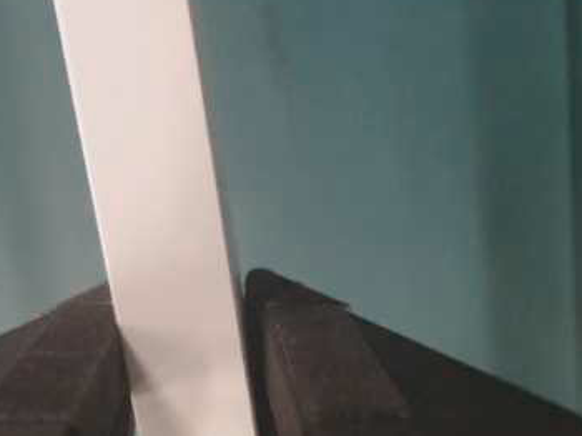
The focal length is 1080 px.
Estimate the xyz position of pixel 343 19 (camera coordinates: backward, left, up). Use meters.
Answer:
(-0.475, -0.023, 0.086)

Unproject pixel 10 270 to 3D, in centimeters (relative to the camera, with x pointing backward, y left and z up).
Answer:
(-49.8, 13.1, -2.5)

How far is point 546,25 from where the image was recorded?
1.568 feet

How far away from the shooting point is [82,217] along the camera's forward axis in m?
0.493

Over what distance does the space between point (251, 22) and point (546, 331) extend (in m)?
0.203

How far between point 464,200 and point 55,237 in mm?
189

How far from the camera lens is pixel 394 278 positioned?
51.4 centimetres

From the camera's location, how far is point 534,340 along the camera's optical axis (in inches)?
20.71

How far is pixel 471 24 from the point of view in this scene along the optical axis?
478mm

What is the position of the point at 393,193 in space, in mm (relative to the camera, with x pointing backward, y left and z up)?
(-500, -46, 11)

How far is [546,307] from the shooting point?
52.0 cm

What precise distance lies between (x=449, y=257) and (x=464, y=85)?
8.0 centimetres

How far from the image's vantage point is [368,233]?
50.5 centimetres

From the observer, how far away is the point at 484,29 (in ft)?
1.571

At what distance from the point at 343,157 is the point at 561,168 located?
9.8cm

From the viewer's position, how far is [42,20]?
18.24 inches

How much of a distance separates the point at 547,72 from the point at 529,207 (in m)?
0.062
